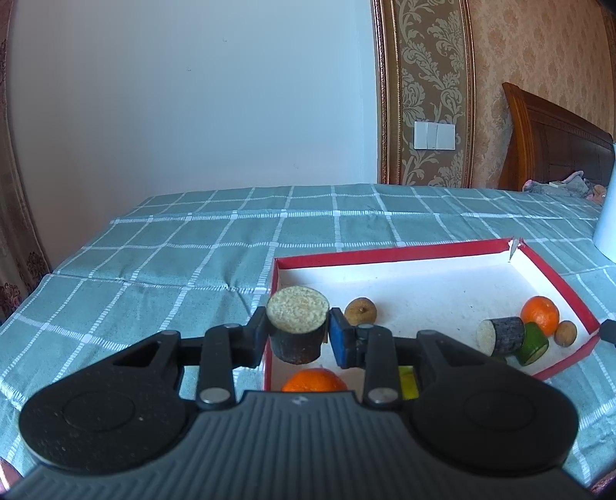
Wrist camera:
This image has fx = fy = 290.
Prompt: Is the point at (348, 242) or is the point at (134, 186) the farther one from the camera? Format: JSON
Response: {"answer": "point at (134, 186)"}

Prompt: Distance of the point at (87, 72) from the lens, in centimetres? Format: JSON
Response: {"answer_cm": 58.7}

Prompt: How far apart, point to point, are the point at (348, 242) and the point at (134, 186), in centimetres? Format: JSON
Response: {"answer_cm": 72.4}

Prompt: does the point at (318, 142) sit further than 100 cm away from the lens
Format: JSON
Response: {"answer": false}

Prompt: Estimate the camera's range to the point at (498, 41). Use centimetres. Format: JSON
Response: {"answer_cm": 74.2}

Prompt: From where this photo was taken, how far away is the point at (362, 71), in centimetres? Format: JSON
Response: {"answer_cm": 73.0}

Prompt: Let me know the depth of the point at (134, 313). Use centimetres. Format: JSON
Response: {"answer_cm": 28.0}

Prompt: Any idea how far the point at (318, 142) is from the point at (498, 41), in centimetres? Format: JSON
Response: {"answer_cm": 94.5}

